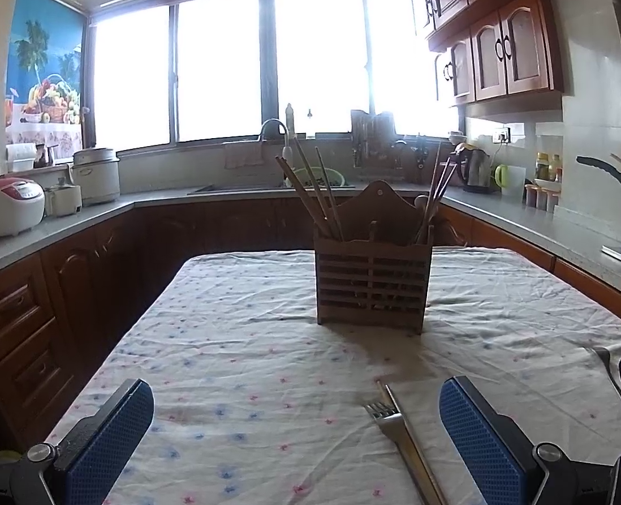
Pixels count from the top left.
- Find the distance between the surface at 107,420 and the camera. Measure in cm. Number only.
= 7.2
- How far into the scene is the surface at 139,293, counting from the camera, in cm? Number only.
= 161.5
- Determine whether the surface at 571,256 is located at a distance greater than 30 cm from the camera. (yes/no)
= Yes.
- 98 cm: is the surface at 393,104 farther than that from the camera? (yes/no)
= Yes.
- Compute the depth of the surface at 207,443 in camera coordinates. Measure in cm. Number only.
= 25.0
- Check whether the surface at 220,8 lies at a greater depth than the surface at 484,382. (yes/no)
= Yes.
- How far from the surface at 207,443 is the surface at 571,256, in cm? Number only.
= 79.0
